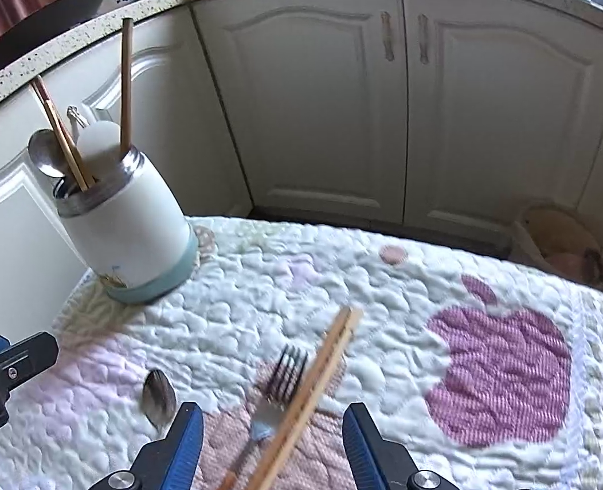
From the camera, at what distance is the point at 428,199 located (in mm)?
882

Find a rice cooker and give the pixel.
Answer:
(30,2)

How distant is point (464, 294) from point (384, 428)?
125 mm

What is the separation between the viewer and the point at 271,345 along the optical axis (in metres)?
0.252

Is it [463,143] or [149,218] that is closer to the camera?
[149,218]

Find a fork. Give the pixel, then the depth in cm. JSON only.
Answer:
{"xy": [275, 392], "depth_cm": 22.6}

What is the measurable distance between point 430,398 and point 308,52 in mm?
722

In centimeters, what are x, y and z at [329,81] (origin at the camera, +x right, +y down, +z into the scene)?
(7.0, -37.4, 73.9)

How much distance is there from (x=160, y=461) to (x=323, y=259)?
0.240m

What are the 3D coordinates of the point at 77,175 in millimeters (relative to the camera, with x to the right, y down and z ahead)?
(-191, -72, 263)

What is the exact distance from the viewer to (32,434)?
21.2 cm

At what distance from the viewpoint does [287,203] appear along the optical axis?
1063 mm

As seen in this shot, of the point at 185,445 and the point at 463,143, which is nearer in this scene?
the point at 185,445

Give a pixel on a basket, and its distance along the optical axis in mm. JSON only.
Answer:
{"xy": [562, 247], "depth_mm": 702}

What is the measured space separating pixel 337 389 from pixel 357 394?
1.4 cm

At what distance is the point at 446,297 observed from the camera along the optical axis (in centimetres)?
26.2

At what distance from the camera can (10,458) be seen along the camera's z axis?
19.4 cm

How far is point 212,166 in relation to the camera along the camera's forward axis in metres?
0.875

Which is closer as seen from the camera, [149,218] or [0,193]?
[149,218]

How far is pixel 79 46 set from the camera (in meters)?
0.417
